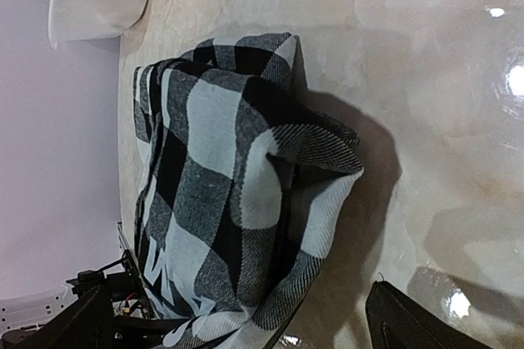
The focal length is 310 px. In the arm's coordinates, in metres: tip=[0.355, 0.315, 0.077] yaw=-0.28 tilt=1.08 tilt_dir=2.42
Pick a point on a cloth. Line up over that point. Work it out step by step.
Cloth: pixel (230, 266)
Going straight down, the gripper lands at: (288, 290)
Offset right in the picture ≈ -0.027 m
Offset up in the picture ≈ 0.002 m
Picture right, in the arm's axes = (cos(yaw), sin(yaw)) = (cos(-0.28), sin(-0.28)) = (0.961, -0.276)
Picture up, in the arm's axes = (-sin(yaw), cos(yaw)) = (0.276, 0.961)
Move = offset right × picture right + offset up × picture up = -0.027 × (0.961, -0.276) + 0.002 × (0.276, 0.961) = (-0.025, 0.009) m
Goal = tip + move = (0.355, 0.315) + (-0.025, 0.009) = (0.330, 0.324) m
Distance to move = √((-0.025)² + 0.009²) = 0.027 m
Lined up to begin with (within 0.02 m)? 0.027 ≥ 0.02, so no
